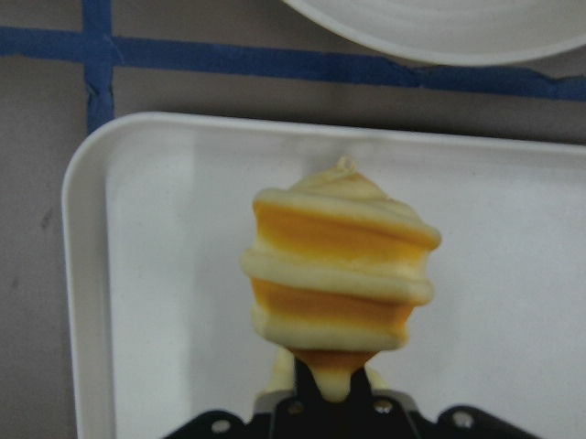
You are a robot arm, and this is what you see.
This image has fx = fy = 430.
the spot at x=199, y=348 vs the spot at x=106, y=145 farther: the spot at x=199, y=348
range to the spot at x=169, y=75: 15.3 cm
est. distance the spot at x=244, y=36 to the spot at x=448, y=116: 8.0 cm
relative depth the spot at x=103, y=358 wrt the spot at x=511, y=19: 3.9 cm
